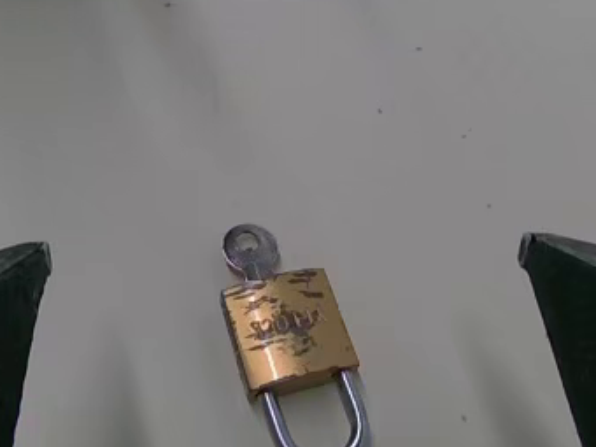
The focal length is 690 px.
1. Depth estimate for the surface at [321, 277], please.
about 16.1 cm
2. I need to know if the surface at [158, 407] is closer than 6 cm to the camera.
no
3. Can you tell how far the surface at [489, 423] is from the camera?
about 15.7 cm
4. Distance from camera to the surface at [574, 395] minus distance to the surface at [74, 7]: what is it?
about -10.5 cm
